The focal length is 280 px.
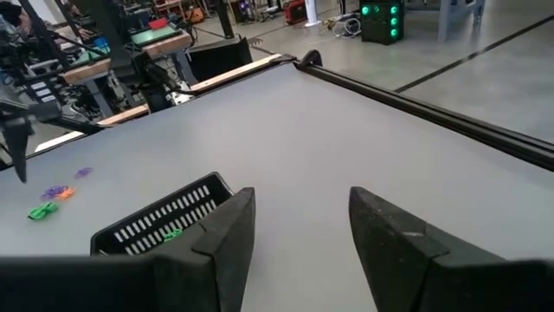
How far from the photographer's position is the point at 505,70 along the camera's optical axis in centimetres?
212.7

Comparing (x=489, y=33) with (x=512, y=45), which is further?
(x=489, y=33)

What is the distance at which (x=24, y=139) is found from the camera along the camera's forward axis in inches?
14.91

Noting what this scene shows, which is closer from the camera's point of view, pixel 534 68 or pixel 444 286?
pixel 444 286

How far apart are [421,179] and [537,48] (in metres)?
2.90

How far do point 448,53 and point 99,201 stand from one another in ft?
9.94

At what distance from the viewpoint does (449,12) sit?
286.2cm

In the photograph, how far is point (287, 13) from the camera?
4.60m

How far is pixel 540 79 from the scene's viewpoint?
193.1cm

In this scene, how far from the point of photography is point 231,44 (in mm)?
2481

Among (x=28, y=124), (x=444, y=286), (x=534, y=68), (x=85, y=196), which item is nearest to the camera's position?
(x=444, y=286)

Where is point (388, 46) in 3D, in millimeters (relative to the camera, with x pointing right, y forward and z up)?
(1239, 3084, 1190)

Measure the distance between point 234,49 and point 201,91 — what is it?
6.292 feet

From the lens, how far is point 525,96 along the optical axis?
1815mm

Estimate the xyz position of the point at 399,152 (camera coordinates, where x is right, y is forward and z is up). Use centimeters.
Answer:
(16.8, 38.0, 0.2)

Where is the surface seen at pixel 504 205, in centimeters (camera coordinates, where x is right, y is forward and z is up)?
(22.9, 27.9, -5.1)

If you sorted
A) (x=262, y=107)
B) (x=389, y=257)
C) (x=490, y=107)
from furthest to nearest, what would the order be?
1. (x=490, y=107)
2. (x=262, y=107)
3. (x=389, y=257)

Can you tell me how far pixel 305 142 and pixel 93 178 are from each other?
39.9cm

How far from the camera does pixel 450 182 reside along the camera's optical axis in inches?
12.53

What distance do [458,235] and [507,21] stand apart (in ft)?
12.22

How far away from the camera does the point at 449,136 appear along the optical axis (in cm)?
38.4

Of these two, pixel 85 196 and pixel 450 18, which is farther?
pixel 450 18

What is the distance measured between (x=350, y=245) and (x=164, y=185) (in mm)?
306
